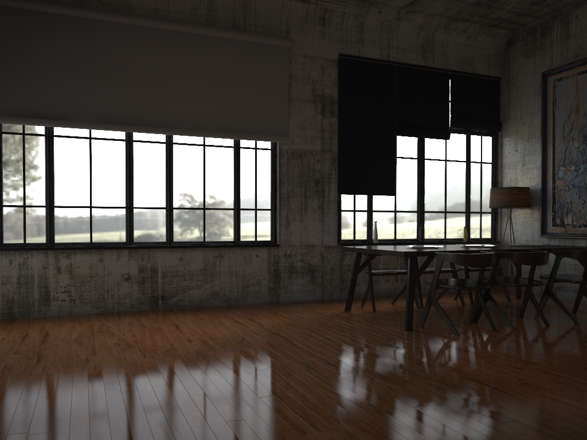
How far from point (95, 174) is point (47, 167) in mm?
651

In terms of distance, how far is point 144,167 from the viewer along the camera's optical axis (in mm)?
7946

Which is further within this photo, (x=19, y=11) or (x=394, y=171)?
(x=394, y=171)

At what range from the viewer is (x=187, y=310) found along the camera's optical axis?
7874mm

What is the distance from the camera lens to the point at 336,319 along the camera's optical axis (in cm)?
717

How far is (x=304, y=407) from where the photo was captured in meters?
3.70

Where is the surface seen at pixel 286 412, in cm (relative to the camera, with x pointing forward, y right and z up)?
(360, -5, -125)

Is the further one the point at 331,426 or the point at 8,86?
the point at 8,86

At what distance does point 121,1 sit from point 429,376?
6892 millimetres

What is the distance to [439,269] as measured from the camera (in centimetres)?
632

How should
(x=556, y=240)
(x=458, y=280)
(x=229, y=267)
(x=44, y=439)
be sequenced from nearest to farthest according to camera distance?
(x=44, y=439)
(x=458, y=280)
(x=229, y=267)
(x=556, y=240)

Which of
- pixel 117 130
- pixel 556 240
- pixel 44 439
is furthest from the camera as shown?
pixel 556 240

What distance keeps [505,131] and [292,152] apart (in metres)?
4.79

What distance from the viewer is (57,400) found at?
3828 millimetres

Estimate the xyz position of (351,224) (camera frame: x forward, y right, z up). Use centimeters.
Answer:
(939, 108, 21)

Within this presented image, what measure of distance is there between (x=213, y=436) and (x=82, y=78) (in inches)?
242

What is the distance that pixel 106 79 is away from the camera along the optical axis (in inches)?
299

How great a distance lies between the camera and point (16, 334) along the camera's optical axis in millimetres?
6125

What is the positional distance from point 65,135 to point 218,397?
5319 millimetres

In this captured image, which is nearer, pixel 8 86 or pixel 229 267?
pixel 8 86

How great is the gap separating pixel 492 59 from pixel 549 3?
1.58 meters

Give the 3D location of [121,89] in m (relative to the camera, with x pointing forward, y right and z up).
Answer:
(7.67, -2.59, 2.22)

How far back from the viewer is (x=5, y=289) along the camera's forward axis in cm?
715
